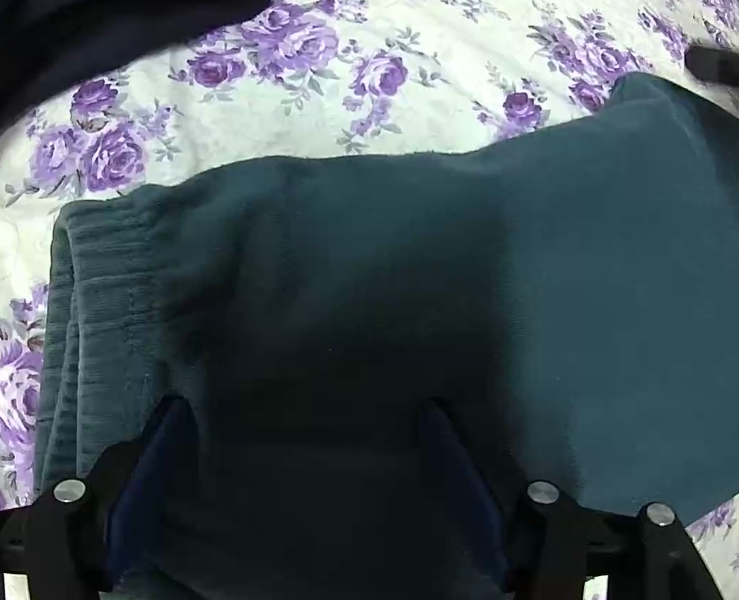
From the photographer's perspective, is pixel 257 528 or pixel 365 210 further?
pixel 365 210

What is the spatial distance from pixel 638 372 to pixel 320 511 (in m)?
0.106

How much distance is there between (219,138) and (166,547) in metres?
0.117

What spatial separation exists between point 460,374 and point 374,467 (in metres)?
0.033

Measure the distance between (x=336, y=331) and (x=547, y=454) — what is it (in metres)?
0.071

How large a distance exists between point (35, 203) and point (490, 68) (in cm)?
17.0

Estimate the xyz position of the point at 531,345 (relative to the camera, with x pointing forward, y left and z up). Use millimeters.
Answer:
(118, -47, -13)

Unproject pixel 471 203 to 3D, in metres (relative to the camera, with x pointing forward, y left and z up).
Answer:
(0.124, -0.030, 0.028)

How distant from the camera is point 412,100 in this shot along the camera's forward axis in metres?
0.141

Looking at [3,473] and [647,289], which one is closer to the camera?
[3,473]

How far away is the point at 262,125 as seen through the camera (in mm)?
130

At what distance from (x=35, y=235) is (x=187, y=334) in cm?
6.1

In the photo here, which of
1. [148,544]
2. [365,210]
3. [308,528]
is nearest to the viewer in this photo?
[148,544]

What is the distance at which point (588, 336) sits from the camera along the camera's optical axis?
0.121 meters

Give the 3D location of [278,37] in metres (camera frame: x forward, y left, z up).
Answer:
(0.139, 0.031, 0.098)

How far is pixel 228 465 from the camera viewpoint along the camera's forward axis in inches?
3.59

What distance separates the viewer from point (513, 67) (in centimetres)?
15.5

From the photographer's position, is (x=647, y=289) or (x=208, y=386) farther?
(x=647, y=289)

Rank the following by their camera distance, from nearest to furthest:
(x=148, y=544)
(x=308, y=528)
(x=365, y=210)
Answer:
(x=148, y=544) < (x=308, y=528) < (x=365, y=210)

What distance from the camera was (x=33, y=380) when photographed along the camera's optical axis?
8.8cm

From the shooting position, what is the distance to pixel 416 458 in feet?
0.339

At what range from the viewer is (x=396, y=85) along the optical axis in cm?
14.2

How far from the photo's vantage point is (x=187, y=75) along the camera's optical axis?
0.126 m
